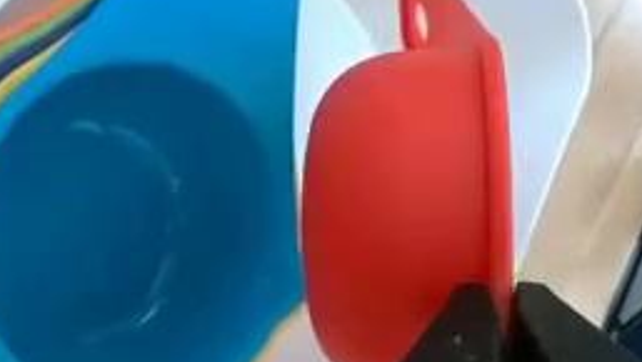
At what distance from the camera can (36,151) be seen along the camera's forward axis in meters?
0.14

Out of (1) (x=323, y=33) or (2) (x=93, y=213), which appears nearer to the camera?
(2) (x=93, y=213)

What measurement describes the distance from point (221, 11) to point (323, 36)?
0.394 ft

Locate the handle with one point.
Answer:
(448,8)

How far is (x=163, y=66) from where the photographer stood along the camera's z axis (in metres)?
0.16

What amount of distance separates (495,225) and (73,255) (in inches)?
3.17

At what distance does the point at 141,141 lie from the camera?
6.34 inches

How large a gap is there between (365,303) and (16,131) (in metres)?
0.07

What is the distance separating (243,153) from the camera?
0.17m

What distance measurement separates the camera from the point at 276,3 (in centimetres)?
17.5

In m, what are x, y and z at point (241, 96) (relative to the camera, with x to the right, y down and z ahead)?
(-0.016, -0.017, 0.167)

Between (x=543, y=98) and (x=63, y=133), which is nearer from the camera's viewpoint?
(x=63, y=133)

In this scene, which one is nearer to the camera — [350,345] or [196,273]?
[350,345]

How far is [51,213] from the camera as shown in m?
0.15

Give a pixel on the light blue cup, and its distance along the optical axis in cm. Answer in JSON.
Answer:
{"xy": [123, 233], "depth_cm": 15.9}

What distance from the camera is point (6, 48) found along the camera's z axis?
0.14m

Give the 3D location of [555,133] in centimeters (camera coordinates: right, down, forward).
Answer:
(7.2, -1.4, 24.0)

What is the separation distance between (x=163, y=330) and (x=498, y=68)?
87 millimetres

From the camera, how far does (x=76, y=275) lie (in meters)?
0.15
